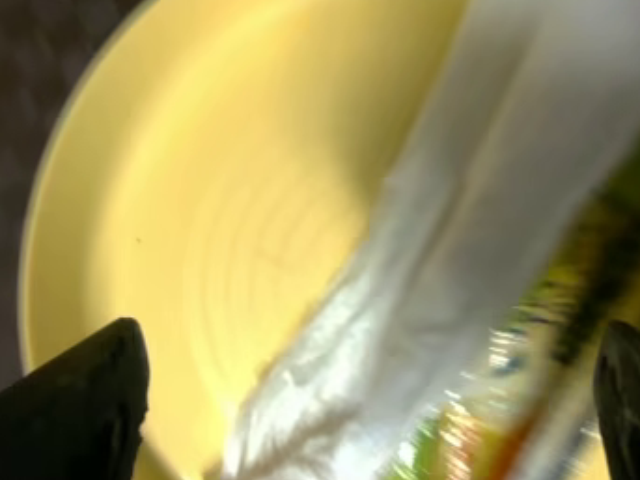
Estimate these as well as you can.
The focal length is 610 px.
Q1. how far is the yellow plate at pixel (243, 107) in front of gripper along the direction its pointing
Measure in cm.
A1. 8.3 centimetres

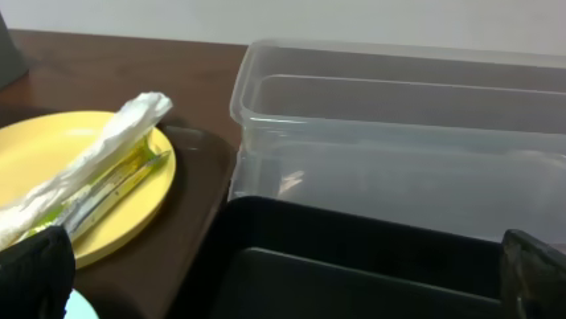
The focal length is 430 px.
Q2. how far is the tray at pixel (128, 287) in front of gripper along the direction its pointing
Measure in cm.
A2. 12.9 centimetres

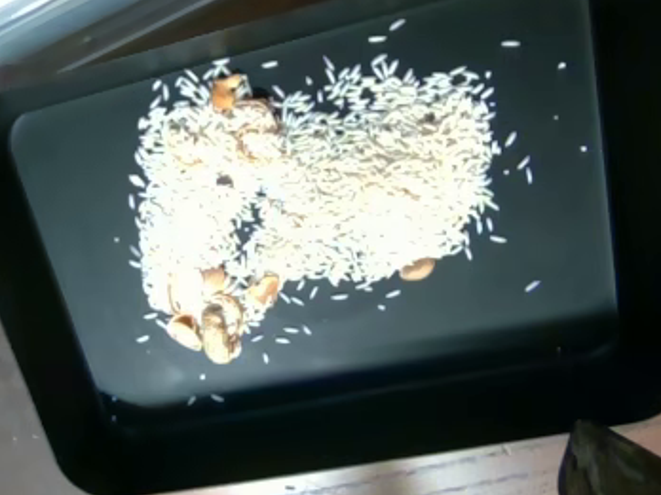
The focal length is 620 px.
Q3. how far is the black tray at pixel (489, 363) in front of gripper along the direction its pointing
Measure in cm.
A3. 16.8 centimetres

